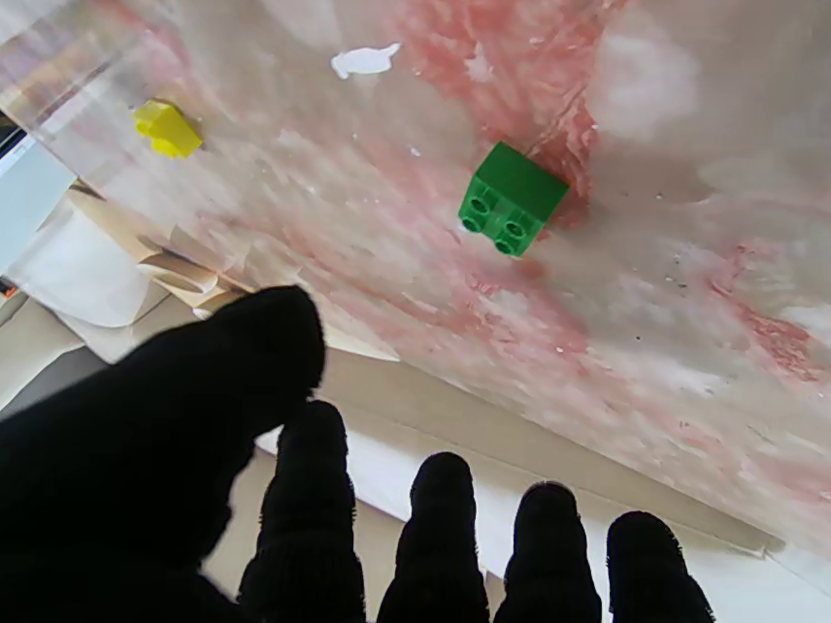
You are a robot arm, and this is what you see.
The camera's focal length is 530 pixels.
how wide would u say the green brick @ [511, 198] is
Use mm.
About 31mm.
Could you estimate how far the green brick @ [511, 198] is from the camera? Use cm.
About 19.0cm.
